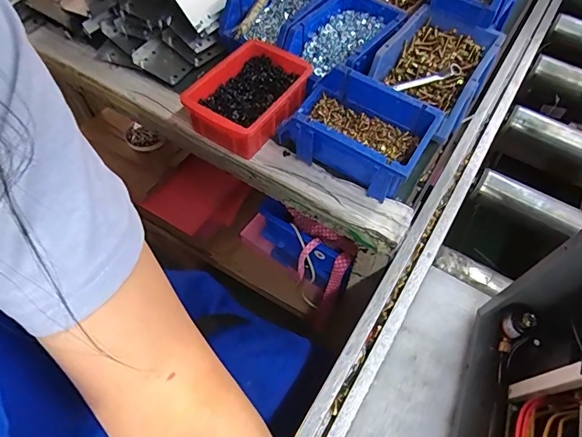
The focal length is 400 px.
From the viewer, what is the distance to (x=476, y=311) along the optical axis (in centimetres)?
41.3

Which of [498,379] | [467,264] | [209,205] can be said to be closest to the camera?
[498,379]

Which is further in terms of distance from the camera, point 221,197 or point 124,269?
point 221,197

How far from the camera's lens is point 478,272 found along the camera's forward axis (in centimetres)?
45.3

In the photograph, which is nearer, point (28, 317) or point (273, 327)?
point (28, 317)

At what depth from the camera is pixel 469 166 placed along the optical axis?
52.8 centimetres

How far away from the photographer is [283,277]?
2.601 ft

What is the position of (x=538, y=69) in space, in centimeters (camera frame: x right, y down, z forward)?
(42.9, -25.9, 66.5)

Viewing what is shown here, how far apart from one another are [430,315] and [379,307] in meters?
0.05

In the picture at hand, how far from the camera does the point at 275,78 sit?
0.52m

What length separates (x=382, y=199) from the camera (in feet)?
1.49

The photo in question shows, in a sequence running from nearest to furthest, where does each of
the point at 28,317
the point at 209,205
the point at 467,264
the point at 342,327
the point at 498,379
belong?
the point at 28,317 → the point at 498,379 → the point at 467,264 → the point at 342,327 → the point at 209,205

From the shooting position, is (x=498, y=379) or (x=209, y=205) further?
(x=209, y=205)

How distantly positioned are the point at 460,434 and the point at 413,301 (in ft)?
0.43

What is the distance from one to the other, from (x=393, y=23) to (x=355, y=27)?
0.05m

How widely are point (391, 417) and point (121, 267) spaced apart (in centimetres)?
28.5

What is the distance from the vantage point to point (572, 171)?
1.957 feet

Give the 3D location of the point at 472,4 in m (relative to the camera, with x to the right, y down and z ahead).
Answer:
(0.237, -0.280, 0.508)

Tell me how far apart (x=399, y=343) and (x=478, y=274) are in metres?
0.13

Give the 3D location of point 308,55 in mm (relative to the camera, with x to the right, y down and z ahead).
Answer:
(24, -218, 538)

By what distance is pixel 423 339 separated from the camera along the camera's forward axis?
402 millimetres

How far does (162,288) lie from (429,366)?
0.909 ft

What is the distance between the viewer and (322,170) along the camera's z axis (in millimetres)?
483
